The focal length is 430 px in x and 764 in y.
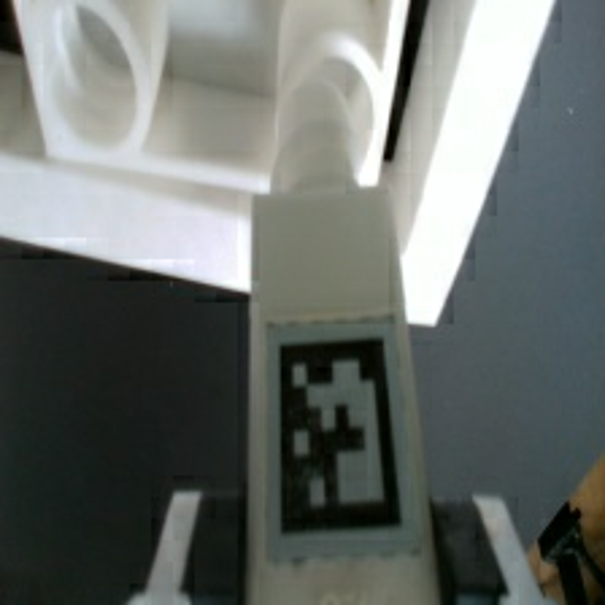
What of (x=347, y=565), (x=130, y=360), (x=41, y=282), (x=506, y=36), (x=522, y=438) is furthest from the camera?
(x=522, y=438)

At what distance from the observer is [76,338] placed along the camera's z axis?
206 millimetres

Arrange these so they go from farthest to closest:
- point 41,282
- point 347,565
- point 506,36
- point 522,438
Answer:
1. point 522,438
2. point 41,282
3. point 506,36
4. point 347,565

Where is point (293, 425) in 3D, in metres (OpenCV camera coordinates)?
(-0.002, 0.012, 0.071)

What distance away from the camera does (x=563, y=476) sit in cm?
25.9

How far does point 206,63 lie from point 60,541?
0.791 feet

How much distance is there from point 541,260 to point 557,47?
5.8cm

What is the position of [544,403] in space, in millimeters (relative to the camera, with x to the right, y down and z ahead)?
(127, 32, 229)

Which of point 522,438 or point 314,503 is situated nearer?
point 314,503

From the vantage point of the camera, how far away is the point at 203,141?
0.136 metres

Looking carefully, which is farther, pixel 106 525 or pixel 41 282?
pixel 106 525

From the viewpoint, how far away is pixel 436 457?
249 mm

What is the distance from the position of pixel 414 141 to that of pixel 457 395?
108 millimetres

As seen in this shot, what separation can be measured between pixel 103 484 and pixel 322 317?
0.232m

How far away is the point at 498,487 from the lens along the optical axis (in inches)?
10.38

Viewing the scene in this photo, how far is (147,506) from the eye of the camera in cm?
27.2

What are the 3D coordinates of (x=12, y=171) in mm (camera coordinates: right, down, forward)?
(-90, -22, 131)

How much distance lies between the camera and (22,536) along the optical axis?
0.943 ft

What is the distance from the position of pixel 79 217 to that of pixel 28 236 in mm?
19

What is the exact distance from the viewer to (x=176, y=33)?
0.140m

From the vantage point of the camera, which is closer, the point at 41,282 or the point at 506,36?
the point at 506,36

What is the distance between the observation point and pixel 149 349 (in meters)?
0.209

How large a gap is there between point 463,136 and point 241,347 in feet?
0.395
